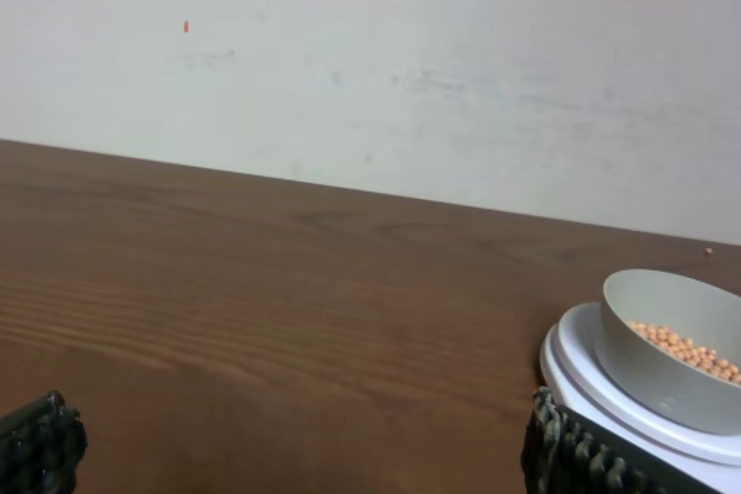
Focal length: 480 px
wrist-cam vertical offset from the gripper's centerline to the scale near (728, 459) ... down 15 cm
fingertip-to-bowl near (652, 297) distance ... 35 cm
gripper approach distance the scale ... 12 cm
the scale lateral side relative to the gripper ... right
